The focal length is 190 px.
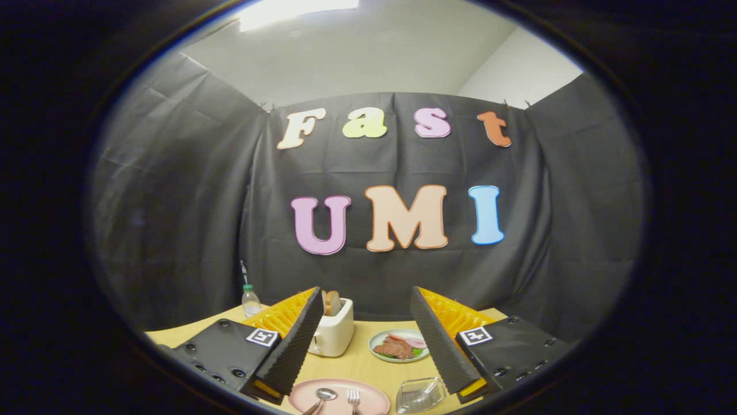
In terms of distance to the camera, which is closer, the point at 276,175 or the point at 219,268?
the point at 219,268

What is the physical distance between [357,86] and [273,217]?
1.58 meters

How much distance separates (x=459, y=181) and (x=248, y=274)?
118.2cm

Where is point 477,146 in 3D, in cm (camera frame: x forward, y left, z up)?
(79.7, -53.4, 40.3)

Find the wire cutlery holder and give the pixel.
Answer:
(418, 394)

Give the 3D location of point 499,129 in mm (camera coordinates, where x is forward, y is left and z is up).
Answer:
(793, -729, 559)

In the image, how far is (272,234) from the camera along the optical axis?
85.0 cm

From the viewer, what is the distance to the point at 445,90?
57.42 inches

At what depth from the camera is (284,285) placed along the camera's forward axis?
810 mm

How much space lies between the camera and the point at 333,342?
36.5cm

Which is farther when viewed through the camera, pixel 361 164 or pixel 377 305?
pixel 361 164

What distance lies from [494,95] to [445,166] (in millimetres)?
1079

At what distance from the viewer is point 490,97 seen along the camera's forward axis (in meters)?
1.02

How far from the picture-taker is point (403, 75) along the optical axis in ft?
4.47

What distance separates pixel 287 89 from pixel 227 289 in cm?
206.1

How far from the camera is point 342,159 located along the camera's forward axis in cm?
86.8

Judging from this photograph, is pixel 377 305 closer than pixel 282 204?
Yes

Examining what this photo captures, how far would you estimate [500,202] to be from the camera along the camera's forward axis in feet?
2.46

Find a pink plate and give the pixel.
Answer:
(368, 397)
